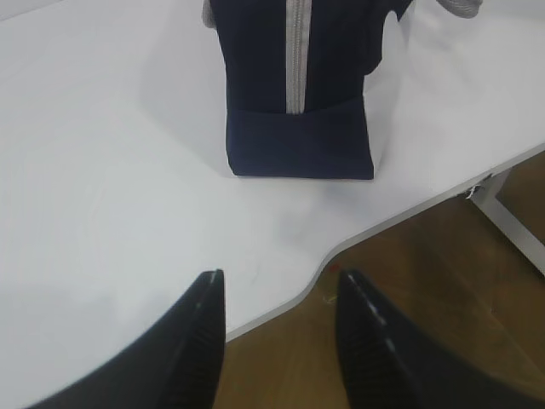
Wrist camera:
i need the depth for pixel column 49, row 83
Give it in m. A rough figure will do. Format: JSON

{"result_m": 0.48}

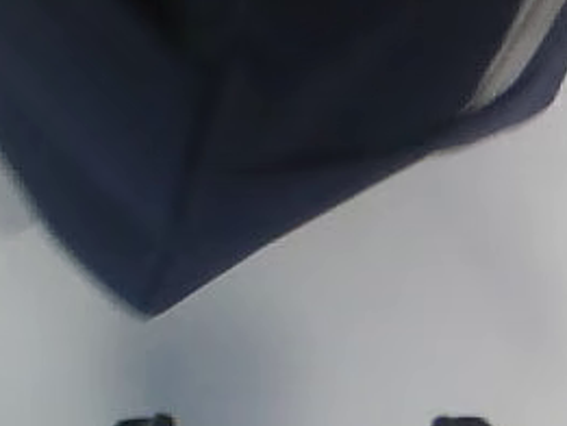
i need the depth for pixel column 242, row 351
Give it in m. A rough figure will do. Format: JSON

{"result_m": 0.31}

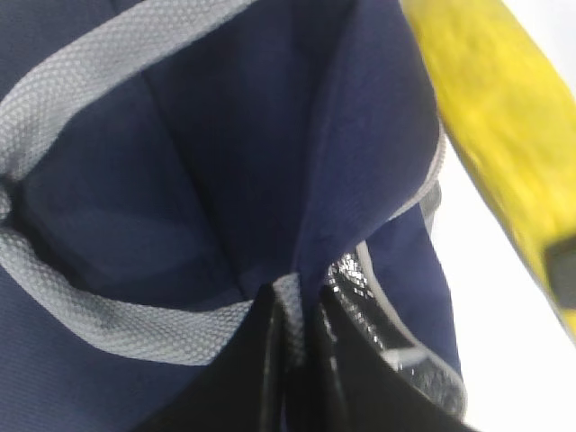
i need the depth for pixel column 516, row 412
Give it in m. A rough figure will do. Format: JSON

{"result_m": 0.35}

